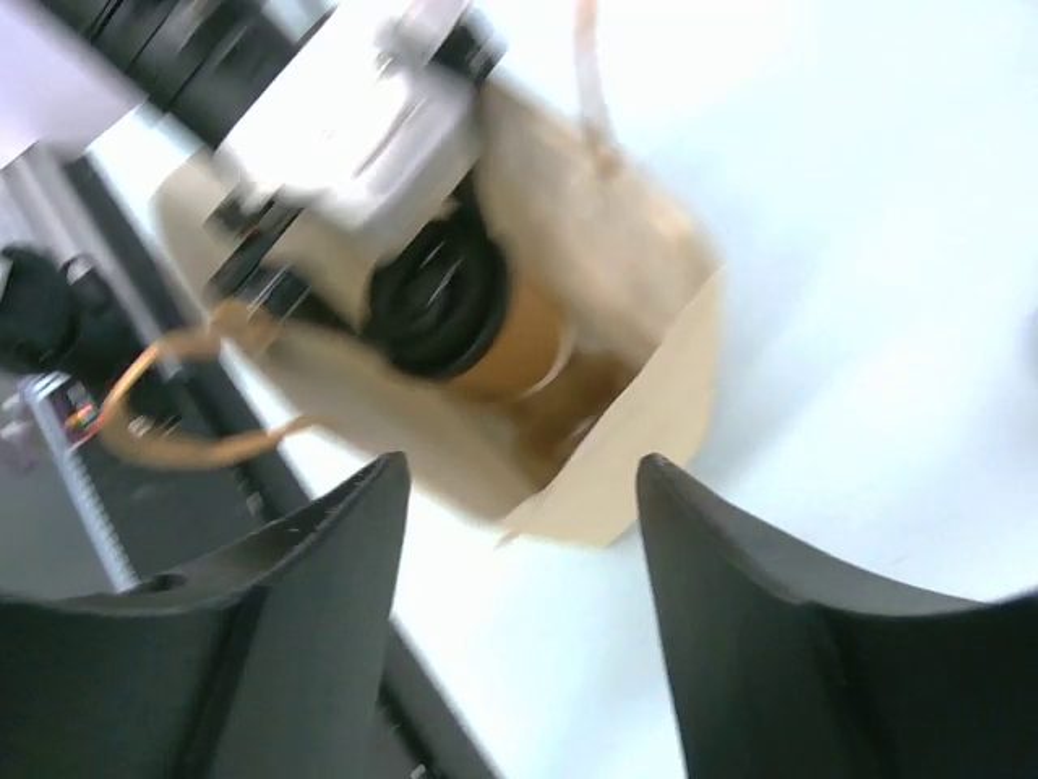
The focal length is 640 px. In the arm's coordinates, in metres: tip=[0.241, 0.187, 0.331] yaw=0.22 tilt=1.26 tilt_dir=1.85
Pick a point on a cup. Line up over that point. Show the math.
Cup: at (516, 344)
Spot straight below the gripper: (608, 580)
Offset right in the image ≈ -0.033 m
Offset up in the image ≈ 0.106 m
Image right, in the arm's axes = (cos(yaw), sin(yaw)) = (cos(0.22), sin(0.22)) = (0.976, 0.218)
Image up, in the arm's axes = (-sin(yaw), cos(yaw)) = (-0.218, 0.976)
Move = offset right · image right + offset up · image up = -0.033 · (0.976, 0.218) + 0.106 · (-0.218, 0.976) = (-0.055, 0.096) m
New position = tip + move = (0.241, 0.187) + (-0.055, 0.096) = (0.186, 0.283) m
Length of the move = √((-0.055)² + 0.096²) = 0.111 m
Lined up before moving (within 0.02 m)? 0.111 ≥ 0.02, so no
